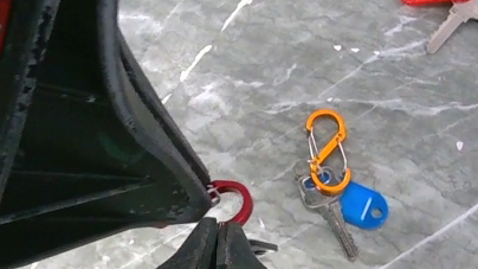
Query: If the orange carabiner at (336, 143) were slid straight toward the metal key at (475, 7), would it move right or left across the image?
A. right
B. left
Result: A
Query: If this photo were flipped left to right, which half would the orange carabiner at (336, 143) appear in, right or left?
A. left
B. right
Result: A
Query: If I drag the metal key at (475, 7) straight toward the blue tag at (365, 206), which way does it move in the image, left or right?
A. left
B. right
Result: A
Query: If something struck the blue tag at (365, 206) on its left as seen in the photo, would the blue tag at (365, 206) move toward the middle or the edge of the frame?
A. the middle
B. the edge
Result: B
